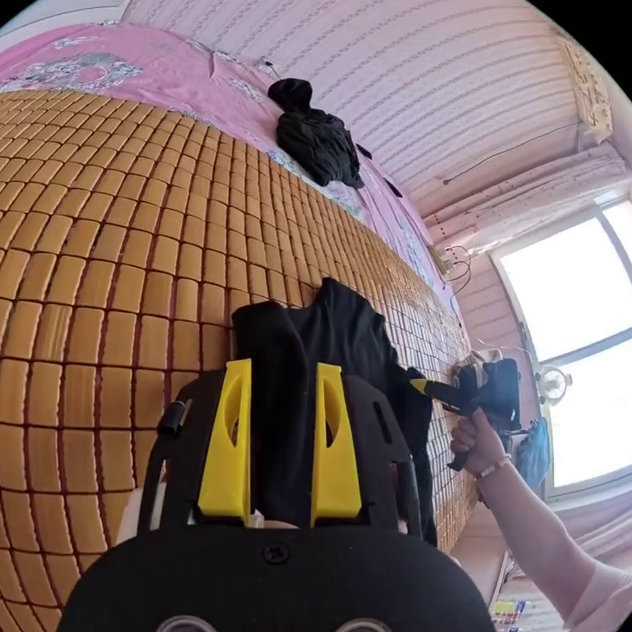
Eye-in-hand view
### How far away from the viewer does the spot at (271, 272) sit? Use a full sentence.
The estimated depth of the spot at (271, 272) from the camera is 26.9 cm.

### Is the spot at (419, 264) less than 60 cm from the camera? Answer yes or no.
no

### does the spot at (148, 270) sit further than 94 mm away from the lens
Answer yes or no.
yes

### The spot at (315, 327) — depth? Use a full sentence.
The spot at (315, 327) has a depth from the camera of 25.8 cm.

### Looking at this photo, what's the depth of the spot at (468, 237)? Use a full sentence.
From the lens, the spot at (468, 237) is about 178.2 cm away.

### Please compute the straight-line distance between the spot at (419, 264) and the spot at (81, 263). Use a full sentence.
As the crow flies, the spot at (419, 264) to the spot at (81, 263) is 103.7 cm.

